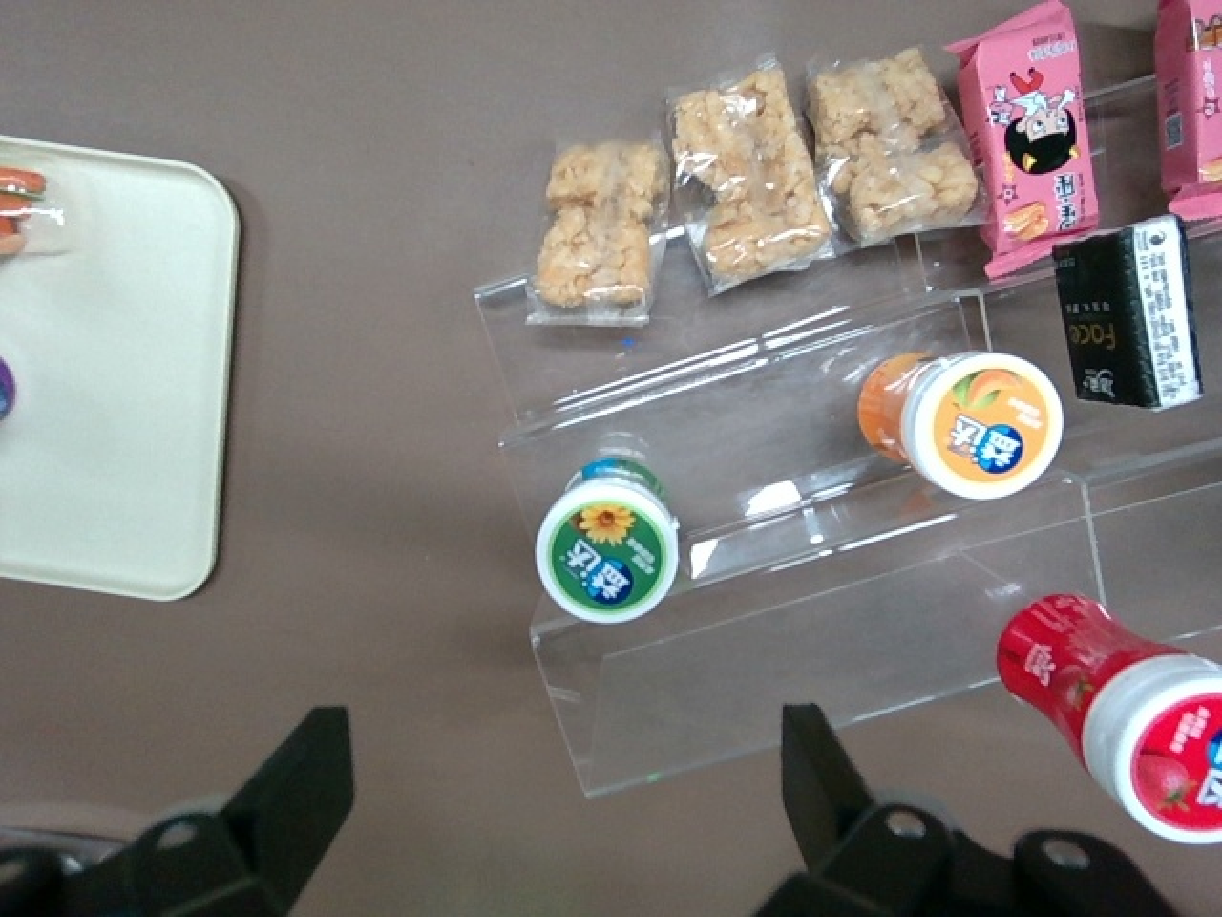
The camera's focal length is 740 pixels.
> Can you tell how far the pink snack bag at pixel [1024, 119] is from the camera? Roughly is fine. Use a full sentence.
Looking through the camera, the pink snack bag at pixel [1024, 119] is about 35cm away.
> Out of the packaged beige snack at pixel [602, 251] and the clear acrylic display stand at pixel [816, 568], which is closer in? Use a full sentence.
When the packaged beige snack at pixel [602, 251] and the clear acrylic display stand at pixel [816, 568] are compared by distance to the camera, the closer is the packaged beige snack.
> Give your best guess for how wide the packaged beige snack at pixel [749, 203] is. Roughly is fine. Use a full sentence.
The packaged beige snack at pixel [749, 203] has a width of 7cm.
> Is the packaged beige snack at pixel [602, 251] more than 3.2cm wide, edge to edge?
yes
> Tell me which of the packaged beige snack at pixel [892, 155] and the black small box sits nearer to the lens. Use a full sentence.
Of the packaged beige snack at pixel [892, 155] and the black small box, the lower depth value goes to the black small box.
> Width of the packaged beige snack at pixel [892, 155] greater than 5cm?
yes
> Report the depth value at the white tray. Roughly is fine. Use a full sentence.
From where the picture was taken, the white tray is about 45cm away.
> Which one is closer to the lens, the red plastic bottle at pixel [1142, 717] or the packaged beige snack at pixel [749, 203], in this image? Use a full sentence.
Checking the red plastic bottle at pixel [1142, 717] against the packaged beige snack at pixel [749, 203], the one with less depth is the red plastic bottle.
